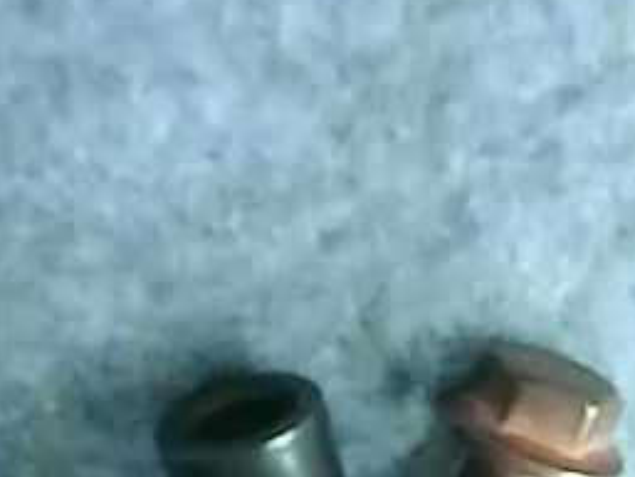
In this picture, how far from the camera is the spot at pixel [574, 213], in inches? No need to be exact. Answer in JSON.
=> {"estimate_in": 5}
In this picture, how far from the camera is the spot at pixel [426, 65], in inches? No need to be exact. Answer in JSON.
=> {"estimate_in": 5}
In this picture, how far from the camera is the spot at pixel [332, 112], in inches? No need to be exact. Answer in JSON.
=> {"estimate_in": 5}
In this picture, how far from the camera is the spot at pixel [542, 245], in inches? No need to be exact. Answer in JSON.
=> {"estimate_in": 5}
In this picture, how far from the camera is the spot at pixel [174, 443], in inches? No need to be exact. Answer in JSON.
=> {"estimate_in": 4}
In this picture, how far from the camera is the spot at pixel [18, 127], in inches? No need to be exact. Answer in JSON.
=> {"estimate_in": 4}
